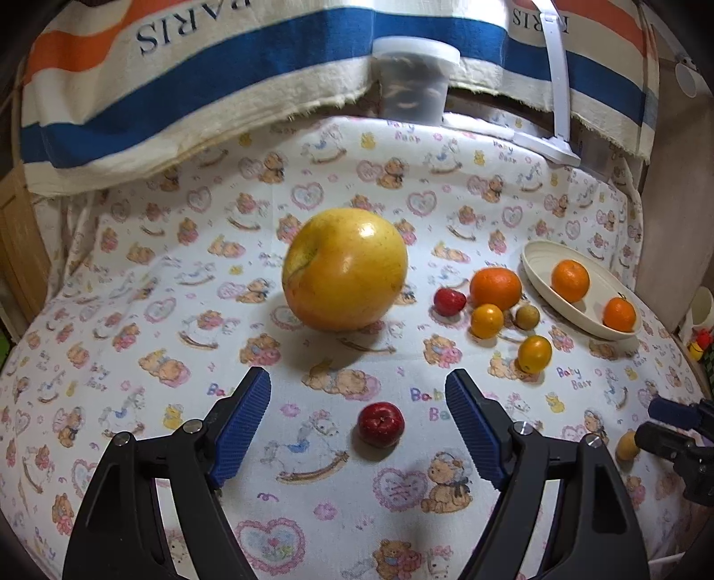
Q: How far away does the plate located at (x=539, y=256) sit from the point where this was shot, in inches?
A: approx. 12.2 inches
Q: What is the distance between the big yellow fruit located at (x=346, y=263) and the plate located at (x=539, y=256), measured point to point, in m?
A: approx. 0.300 meters
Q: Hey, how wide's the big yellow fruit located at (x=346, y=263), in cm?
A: approx. 8.1 centimeters
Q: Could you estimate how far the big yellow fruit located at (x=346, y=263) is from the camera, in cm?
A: approx. 15.6 centimeters
